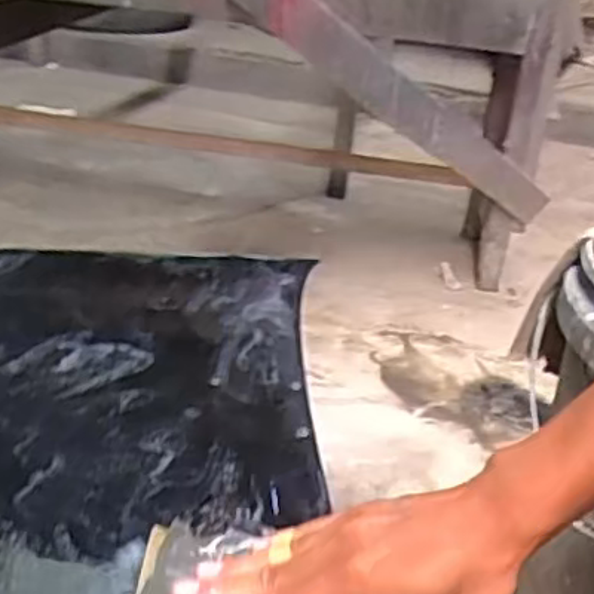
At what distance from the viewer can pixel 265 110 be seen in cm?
261.7

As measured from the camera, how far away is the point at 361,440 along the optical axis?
1.029 metres

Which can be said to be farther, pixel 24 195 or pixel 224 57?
pixel 224 57

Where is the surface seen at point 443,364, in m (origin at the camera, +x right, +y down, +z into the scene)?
(0.213, 0.099, 1.229)

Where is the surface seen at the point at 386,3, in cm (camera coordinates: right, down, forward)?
(13.6, -44.5, 128.6)

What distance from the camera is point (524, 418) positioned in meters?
1.113

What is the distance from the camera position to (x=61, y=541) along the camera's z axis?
45.5 cm

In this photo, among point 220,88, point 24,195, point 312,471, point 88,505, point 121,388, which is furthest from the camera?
point 220,88

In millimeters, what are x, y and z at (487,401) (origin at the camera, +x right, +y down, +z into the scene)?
(259, 142, 1143)

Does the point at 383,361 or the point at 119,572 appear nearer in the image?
the point at 119,572

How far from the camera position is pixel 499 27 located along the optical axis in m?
1.289

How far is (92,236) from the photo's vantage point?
5.056 feet

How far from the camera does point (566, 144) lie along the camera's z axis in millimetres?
2369

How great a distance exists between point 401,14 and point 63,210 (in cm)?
73.4

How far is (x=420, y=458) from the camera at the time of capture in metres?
1.025

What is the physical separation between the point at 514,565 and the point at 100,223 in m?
1.300

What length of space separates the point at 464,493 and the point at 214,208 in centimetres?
138.0

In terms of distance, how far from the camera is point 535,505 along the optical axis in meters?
0.403

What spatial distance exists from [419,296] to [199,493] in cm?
96.4

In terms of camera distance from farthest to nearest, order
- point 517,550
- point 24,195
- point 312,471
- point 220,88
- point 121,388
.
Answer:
point 220,88 > point 24,195 > point 121,388 > point 312,471 > point 517,550

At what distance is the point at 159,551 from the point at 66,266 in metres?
0.445

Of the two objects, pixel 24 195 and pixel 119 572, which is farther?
pixel 24 195

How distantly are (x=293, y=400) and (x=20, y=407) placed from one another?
0.189 m
